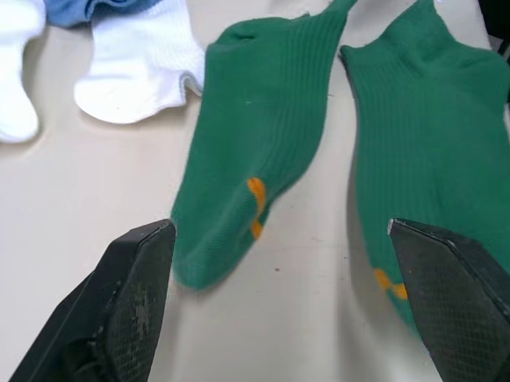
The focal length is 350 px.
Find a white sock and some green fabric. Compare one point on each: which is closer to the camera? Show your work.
White sock: pixel (148, 54), depth ≈ 24.9 cm
Green fabric: pixel (259, 128), depth ≈ 19.1 cm
Depths: 19.1 < 24.9
Answer: green fabric
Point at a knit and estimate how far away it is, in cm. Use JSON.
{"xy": [72, 5], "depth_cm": 28.5}
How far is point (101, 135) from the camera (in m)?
0.212
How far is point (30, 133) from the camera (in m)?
0.209
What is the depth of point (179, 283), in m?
0.150
